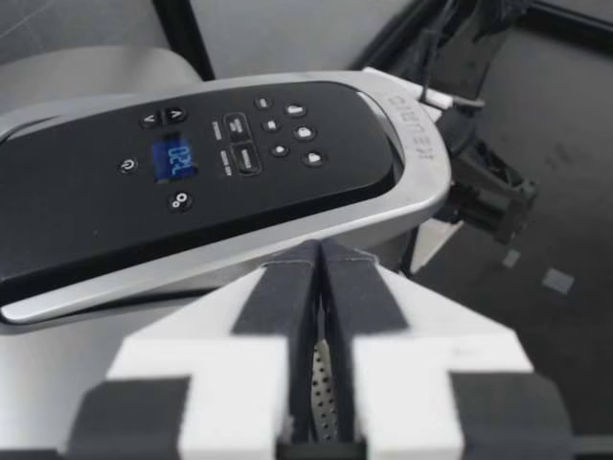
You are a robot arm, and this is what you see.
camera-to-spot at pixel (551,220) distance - 57.2 cm
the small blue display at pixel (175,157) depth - 26.4 cm
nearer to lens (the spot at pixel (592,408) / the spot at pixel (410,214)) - the spot at pixel (410,214)
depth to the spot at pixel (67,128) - 28.0 cm
